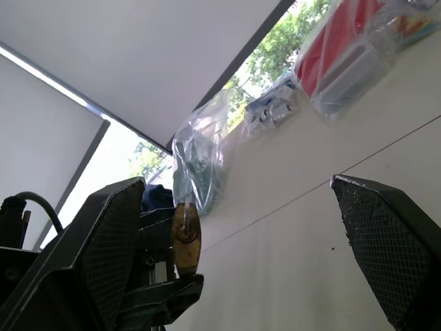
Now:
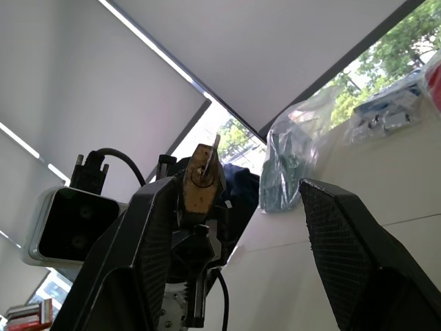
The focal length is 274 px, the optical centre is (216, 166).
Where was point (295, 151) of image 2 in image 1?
[201, 156]
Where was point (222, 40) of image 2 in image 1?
[110, 57]
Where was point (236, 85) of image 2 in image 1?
[133, 102]
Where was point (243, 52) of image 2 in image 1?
[135, 67]
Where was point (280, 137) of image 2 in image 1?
[185, 145]
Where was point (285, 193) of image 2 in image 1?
[198, 198]
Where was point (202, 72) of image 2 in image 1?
[95, 92]
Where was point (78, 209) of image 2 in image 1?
moved
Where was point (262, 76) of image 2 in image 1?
[159, 90]
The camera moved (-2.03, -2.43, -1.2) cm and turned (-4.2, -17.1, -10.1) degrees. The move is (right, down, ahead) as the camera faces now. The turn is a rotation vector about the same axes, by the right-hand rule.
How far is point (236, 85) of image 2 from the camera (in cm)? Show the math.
Match in image 1: (133, 102)
Lens distortion: small
Corrected for the turn = (133, 102) rotated by (4.2, 17.1, 10.1) degrees = (230, 77)
Parallax in y = 77 − 85 = -8 px, too small to triangulate
Estimated depth ≈ 97.0 cm
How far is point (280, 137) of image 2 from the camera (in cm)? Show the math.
Match in image 1: (185, 145)
Lens distortion: small
Corrected for the turn = (185, 145) rotated by (4.2, 17.1, 10.1) degrees = (273, 126)
Parallax in y = 126 − 137 = -11 px
Pixels from centre = 126 − 166 = -40 px
Depth = (focal length × move down − pixels from centre × move ahead) ÷ parallax = (274 × (-2.43) − (-40) × (-1.2)) ÷ (-11) = (-665.82 − 48) ÷ (-11) = -713.82 ÷ (-11) = 64.9 cm
